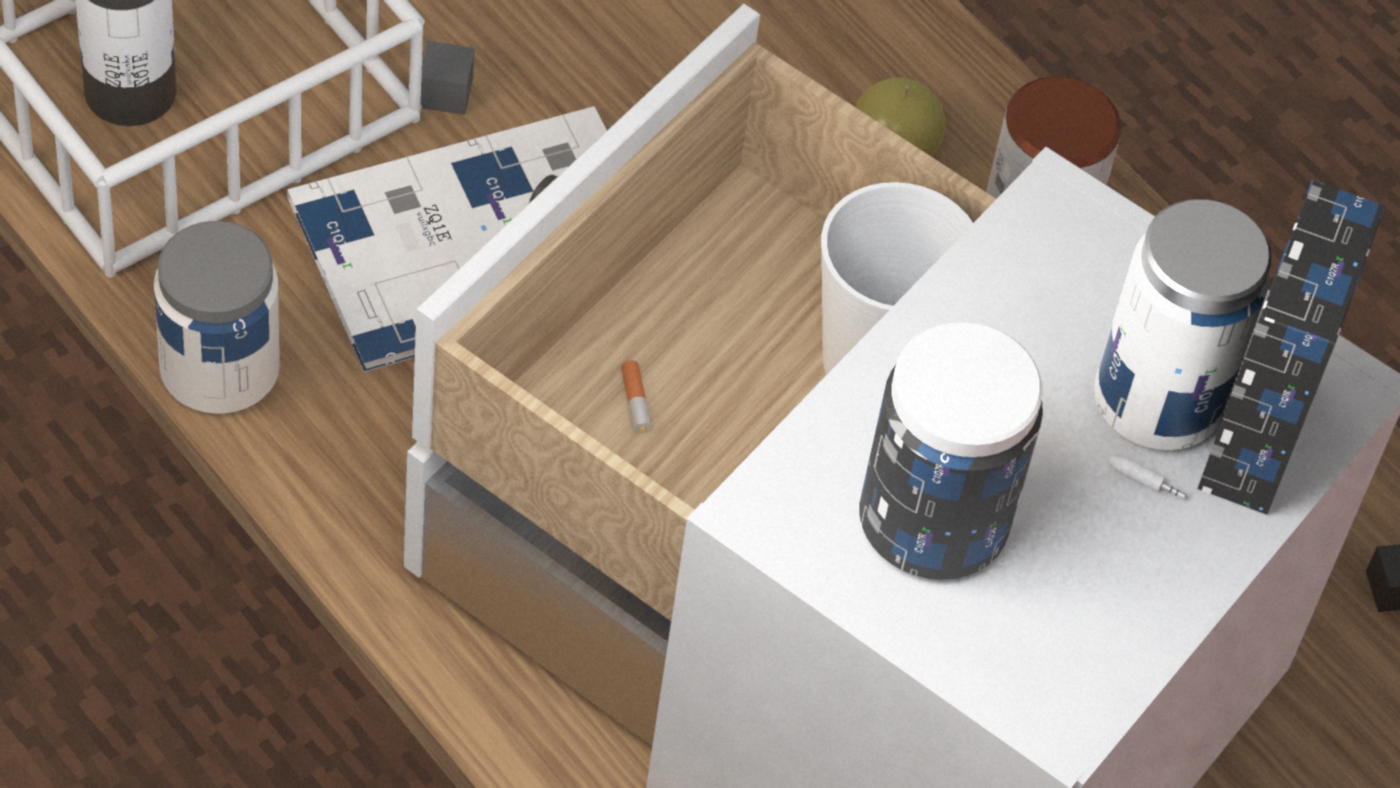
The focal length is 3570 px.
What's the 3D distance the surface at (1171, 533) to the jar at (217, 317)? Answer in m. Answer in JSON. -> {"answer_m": 0.60}
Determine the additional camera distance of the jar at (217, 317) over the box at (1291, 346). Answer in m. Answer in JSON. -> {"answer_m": 0.36}
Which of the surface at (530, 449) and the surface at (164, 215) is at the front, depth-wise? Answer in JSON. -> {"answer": "surface at (530, 449)"}
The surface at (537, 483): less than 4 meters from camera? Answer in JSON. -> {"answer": true}
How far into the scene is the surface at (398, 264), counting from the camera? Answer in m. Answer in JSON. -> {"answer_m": 2.27}
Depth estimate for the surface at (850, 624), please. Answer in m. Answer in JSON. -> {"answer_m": 1.81}
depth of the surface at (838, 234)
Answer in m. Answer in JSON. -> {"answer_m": 2.01}
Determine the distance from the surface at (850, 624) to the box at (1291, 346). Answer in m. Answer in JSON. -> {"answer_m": 0.26}
